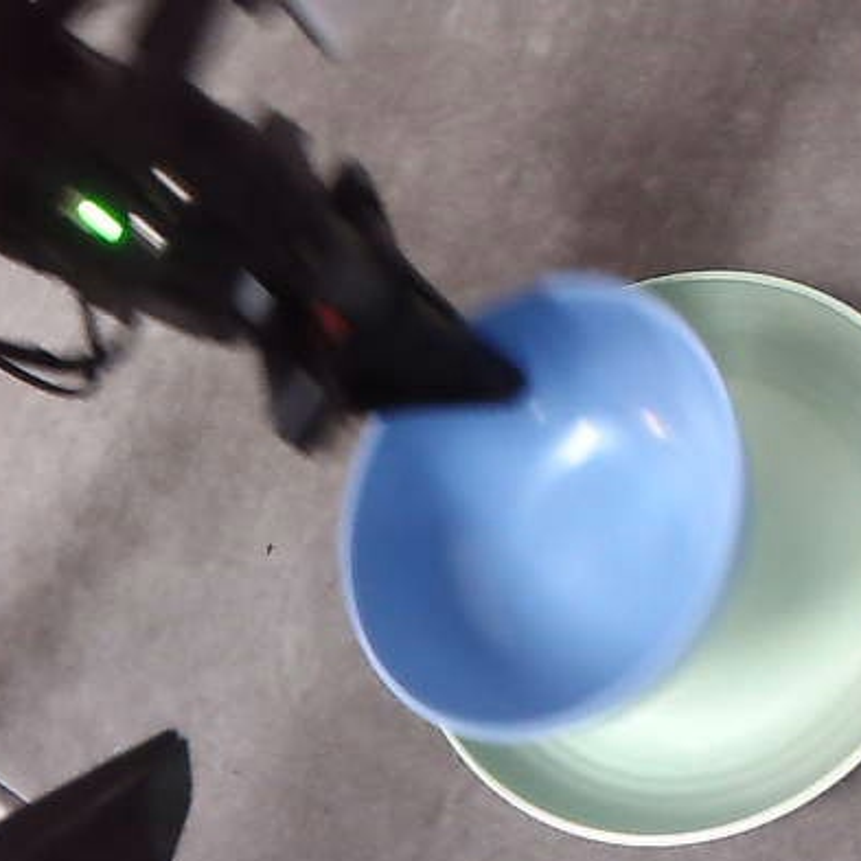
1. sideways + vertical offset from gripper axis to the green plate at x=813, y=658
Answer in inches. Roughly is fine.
Move the gripper 3 inches to the right and 3 inches down.
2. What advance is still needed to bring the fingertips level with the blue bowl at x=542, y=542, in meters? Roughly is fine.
0.22 meters from the fingertips.
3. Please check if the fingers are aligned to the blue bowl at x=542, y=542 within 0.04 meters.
no
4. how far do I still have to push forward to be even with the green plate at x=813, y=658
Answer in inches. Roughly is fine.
7 inches ahead.
